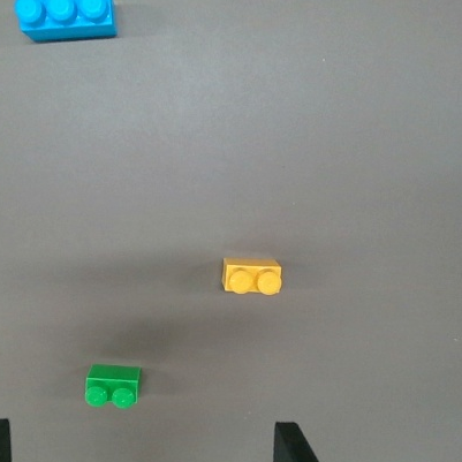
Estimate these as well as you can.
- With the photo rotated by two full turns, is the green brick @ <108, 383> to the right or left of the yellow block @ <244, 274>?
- left
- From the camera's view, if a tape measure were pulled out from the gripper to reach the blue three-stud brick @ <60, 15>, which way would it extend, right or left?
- left
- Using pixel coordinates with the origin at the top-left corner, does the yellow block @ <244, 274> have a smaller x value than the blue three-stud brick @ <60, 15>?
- no
